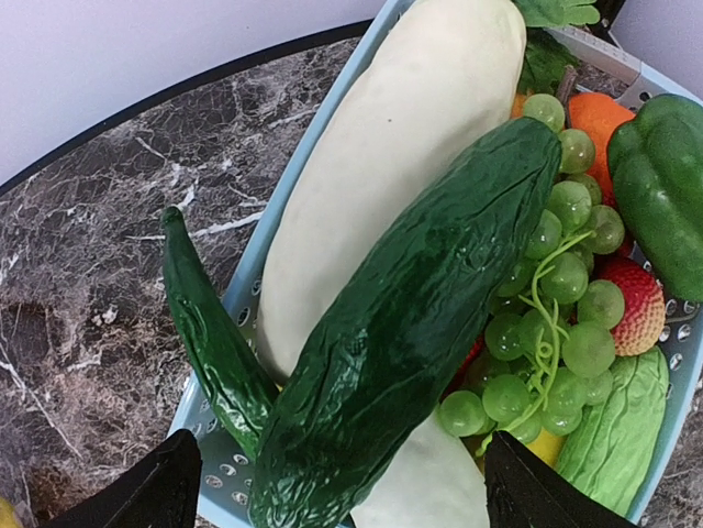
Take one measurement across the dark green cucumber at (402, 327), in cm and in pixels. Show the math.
Actual size ≈ 4.0 cm
Opposite edges: (343, 290), (460, 363)
Size in pixels = √((460 − 343)² + (363 − 290)²) = 138 px
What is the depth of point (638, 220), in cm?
10.6
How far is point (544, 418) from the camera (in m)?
0.12
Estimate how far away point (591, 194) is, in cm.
12.2
